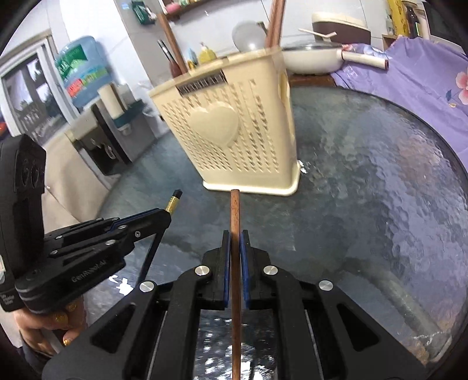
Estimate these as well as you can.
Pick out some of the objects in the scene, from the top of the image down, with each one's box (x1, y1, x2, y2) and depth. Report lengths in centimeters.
- white frying pan: [283, 41, 388, 74], 46.1 cm
- yellow bottle: [198, 42, 217, 64], 84.6 cm
- cream plastic utensil basket: [149, 48, 300, 196], 15.2 cm

